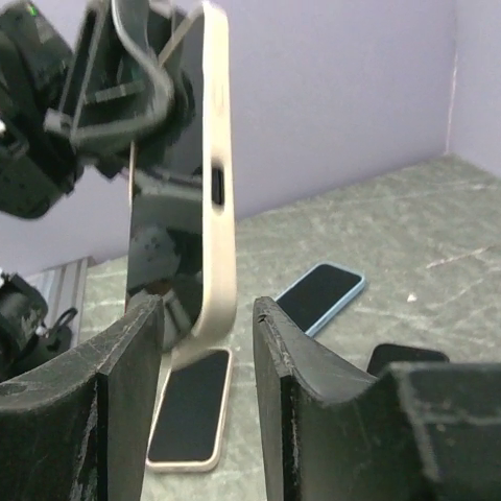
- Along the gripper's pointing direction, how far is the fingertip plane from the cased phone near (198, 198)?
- 1.3 inches in the pointing direction.
